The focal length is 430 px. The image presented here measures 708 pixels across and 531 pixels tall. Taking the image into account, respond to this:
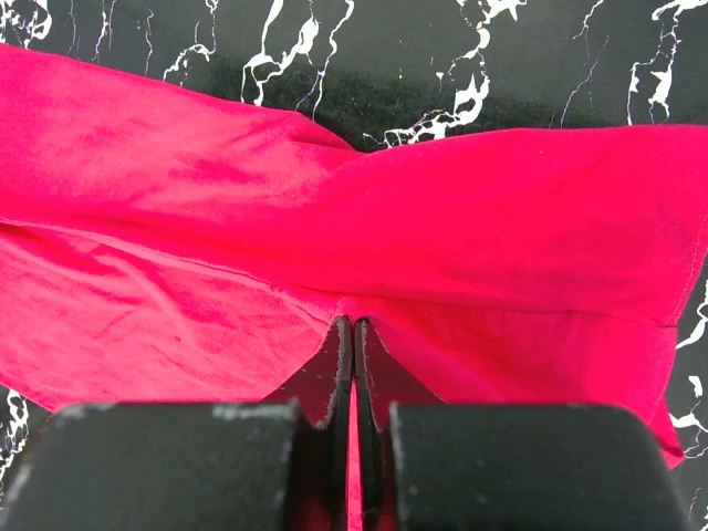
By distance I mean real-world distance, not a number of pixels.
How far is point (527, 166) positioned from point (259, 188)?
6.04 inches

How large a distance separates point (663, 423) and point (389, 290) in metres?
0.151

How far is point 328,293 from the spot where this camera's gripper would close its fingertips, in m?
0.119

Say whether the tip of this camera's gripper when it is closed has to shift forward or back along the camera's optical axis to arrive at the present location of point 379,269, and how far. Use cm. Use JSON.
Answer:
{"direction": "forward", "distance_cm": 10.4}

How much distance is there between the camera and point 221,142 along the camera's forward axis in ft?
0.907

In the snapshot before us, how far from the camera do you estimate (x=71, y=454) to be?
0.104 feet

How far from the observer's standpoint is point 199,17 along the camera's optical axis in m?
0.280

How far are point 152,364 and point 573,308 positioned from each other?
0.286 metres

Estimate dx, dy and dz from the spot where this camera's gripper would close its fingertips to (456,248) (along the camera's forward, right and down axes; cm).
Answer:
(8.9, 5.5, -3.1)

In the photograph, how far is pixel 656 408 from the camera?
8.02 inches

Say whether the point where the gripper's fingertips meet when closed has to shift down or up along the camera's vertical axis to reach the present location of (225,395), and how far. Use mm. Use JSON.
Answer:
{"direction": "down", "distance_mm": 69}

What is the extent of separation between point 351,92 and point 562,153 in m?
0.123

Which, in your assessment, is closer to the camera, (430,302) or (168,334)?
(430,302)

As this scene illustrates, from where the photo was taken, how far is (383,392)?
0.084 meters

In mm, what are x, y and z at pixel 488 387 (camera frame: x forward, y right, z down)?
(230, 69, 63)

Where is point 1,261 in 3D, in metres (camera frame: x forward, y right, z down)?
(0.346, -0.289, -0.007)

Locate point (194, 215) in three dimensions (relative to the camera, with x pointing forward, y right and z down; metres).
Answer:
(0.285, -0.108, -0.036)

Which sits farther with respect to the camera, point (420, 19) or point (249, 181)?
point (249, 181)

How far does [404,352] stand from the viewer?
0.772 feet

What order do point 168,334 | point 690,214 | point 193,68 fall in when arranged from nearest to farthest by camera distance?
point 690,214 → point 193,68 → point 168,334

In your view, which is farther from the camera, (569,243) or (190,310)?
(190,310)

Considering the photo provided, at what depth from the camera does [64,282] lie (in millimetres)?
334

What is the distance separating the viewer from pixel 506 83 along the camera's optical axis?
0.755 ft

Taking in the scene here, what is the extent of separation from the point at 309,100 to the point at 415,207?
0.314 ft

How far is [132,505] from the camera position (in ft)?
0.097

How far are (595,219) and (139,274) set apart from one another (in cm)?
29.3

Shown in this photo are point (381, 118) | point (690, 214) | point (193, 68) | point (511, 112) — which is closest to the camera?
point (690, 214)
